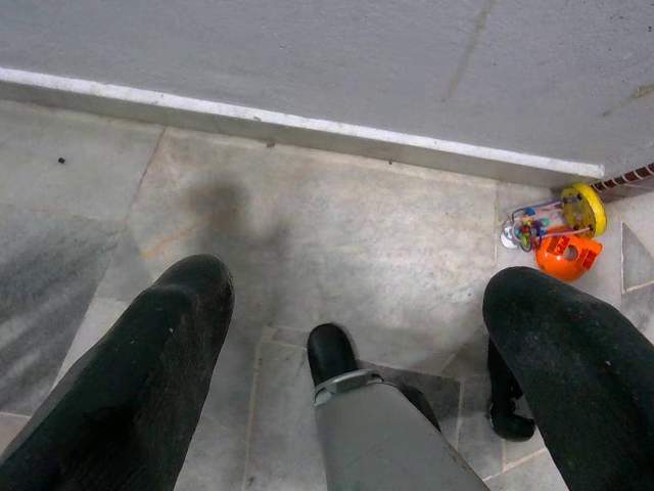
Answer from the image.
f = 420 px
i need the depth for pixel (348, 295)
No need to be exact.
The distance from the camera to pixel (348, 295) comes out to 67cm.
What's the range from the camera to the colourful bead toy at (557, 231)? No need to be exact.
The colourful bead toy at (557, 231) lies at roughly 67cm from the camera.
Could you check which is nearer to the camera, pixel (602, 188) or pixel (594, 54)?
Out of pixel (602, 188) and pixel (594, 54), closest to the camera is pixel (594, 54).
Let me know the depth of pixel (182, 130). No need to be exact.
The range from the camera to pixel (182, 130) is 69cm.
